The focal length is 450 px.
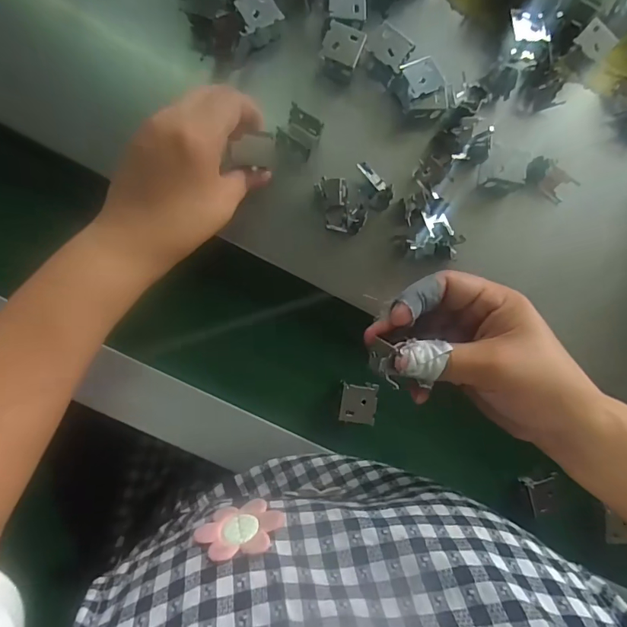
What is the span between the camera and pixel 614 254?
0.416 m

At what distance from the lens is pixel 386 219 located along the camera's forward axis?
375mm

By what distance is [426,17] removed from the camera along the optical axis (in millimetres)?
383

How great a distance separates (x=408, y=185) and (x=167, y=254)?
0.214m

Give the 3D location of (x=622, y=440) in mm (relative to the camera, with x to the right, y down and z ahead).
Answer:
(165, 68, 239)

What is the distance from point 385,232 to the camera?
37.5cm

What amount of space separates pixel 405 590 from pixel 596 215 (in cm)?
35.5

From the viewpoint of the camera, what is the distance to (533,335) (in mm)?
239

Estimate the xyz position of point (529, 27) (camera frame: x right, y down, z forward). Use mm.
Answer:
(181, -240, 375)

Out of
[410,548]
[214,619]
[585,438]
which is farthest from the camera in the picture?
[585,438]

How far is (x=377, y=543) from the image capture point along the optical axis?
0.215m

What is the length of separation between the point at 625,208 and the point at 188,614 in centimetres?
45.5

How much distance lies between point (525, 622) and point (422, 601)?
41mm

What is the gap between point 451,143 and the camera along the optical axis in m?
0.371

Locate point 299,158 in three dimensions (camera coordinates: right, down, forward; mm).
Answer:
(-12, -127, 366)

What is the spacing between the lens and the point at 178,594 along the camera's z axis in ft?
0.627

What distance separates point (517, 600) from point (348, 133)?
0.332 meters

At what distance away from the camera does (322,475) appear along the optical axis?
1.018ft

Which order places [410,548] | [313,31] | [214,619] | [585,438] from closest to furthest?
[214,619] → [410,548] → [585,438] → [313,31]

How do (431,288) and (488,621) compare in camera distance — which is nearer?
(488,621)

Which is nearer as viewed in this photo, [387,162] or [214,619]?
[214,619]

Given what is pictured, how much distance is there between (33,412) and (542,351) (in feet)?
0.884

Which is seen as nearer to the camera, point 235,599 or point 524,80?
point 235,599
